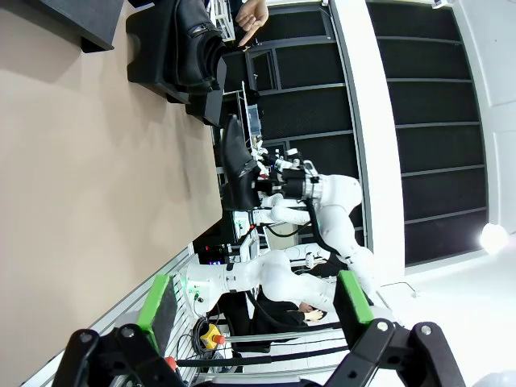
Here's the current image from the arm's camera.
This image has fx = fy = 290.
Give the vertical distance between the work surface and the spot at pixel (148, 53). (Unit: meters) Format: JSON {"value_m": 0.047}
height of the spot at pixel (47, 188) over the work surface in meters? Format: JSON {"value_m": 0.000}
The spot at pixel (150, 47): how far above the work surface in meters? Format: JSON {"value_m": 0.052}
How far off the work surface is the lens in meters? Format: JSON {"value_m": 0.275}
